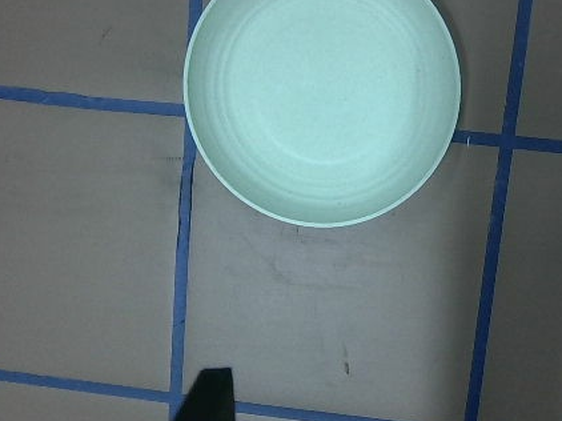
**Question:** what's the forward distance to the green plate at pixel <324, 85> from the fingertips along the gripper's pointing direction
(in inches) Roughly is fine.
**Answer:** around 12 inches

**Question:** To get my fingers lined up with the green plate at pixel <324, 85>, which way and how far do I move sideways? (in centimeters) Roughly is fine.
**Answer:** 5 centimeters to the left

